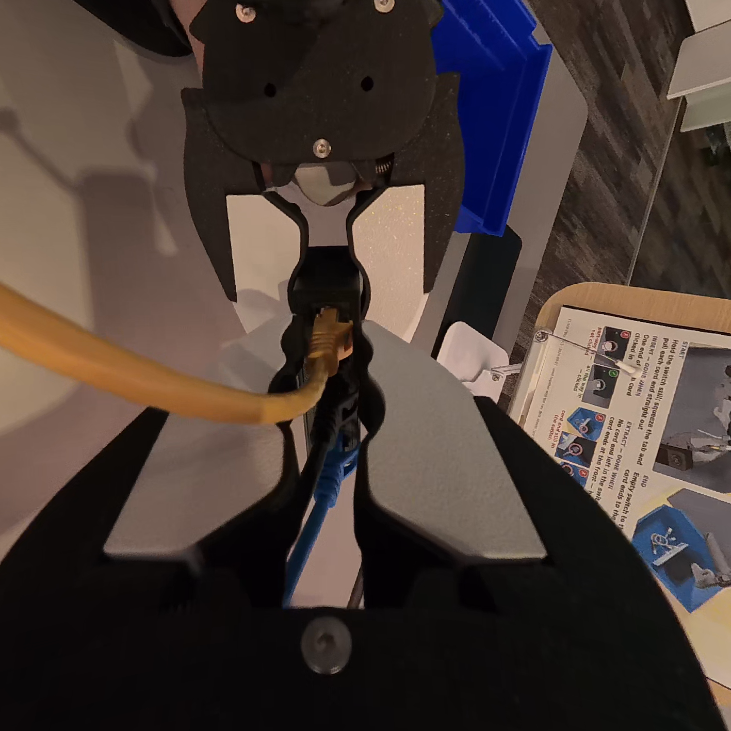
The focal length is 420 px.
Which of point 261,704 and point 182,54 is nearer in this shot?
point 261,704

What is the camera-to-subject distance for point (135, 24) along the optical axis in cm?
28.1

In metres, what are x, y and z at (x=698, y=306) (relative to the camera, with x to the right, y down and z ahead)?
(0.314, -0.058, 0.428)

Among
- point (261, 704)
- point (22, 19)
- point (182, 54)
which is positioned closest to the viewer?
point (261, 704)

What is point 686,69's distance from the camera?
270.3 centimetres

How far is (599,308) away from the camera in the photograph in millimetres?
461

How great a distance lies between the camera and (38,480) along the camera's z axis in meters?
0.30

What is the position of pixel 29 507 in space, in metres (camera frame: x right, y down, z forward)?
(-0.258, 0.108, 0.297)

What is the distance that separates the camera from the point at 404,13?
0.12 metres

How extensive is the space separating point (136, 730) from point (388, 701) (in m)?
0.03

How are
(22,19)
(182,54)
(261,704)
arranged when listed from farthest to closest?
(182,54) > (22,19) > (261,704)

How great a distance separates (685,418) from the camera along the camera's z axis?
0.41m

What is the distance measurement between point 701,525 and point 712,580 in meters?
0.04

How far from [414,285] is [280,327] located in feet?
0.22

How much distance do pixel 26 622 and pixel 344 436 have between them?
0.12m

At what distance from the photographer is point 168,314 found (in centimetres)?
34.0

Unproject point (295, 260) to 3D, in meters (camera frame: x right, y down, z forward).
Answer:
(-0.027, -0.040, 0.154)

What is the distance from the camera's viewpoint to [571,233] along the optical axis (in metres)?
2.23

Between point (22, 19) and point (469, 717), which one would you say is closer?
point (469, 717)

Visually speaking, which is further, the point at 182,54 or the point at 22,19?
the point at 182,54

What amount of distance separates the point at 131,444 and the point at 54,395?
0.29 m

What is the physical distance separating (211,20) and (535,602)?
0.529ft

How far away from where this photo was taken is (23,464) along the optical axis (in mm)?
290
